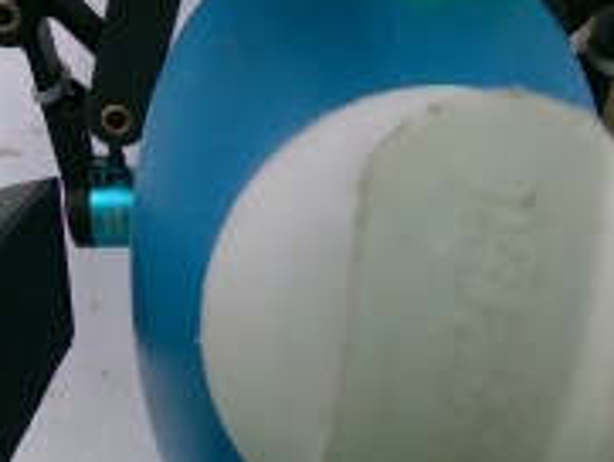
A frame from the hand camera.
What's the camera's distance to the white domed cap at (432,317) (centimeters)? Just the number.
4
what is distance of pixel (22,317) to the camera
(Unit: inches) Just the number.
4
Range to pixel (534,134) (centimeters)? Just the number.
4
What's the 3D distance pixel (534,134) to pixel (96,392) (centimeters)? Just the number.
29
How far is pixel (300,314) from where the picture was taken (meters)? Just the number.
0.04
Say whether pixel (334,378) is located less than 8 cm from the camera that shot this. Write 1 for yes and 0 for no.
1
